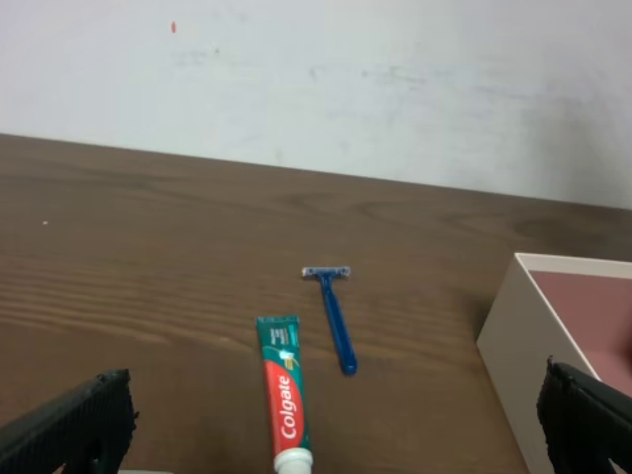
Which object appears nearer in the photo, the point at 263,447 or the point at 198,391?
the point at 263,447

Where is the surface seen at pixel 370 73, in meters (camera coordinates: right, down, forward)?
(0.070, -0.210, 0.545)

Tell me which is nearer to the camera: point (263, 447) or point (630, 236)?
point (263, 447)

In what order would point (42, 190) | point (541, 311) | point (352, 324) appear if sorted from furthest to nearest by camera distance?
1. point (42, 190)
2. point (352, 324)
3. point (541, 311)

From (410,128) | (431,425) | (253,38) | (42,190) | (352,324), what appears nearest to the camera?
(431,425)

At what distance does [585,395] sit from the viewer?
0.236 feet

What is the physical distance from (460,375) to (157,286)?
260 mm

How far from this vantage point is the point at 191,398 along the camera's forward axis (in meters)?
0.28

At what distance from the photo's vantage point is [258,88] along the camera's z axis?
56.2 centimetres

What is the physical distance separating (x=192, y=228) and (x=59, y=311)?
0.15m

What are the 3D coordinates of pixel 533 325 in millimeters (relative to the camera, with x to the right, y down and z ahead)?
(137, 56, 263)

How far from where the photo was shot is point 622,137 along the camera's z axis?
572 mm

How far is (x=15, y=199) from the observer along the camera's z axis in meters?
0.47

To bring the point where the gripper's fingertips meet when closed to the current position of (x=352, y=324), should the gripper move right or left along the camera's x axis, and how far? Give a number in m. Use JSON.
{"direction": "right", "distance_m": 0.029}

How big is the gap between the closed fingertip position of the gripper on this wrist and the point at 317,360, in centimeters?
23.3

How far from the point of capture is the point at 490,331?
324 mm

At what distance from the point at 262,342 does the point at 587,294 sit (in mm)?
251

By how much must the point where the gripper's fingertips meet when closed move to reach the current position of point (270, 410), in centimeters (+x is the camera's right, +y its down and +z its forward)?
(-3.0, 7.3, 17.0)

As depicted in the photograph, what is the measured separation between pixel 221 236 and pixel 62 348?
18.5 centimetres

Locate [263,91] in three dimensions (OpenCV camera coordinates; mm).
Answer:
(-68, -191, 564)

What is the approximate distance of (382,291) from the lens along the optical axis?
1.311 feet

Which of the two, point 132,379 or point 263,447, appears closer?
point 263,447

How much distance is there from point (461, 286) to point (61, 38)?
56.4cm

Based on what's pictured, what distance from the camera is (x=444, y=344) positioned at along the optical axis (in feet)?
1.14

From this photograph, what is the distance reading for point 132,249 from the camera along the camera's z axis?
1.362 feet

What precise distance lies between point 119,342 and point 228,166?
0.34 m

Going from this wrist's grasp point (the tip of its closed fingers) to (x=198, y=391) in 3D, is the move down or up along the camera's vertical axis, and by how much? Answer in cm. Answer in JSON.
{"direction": "down", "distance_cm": 7.0}
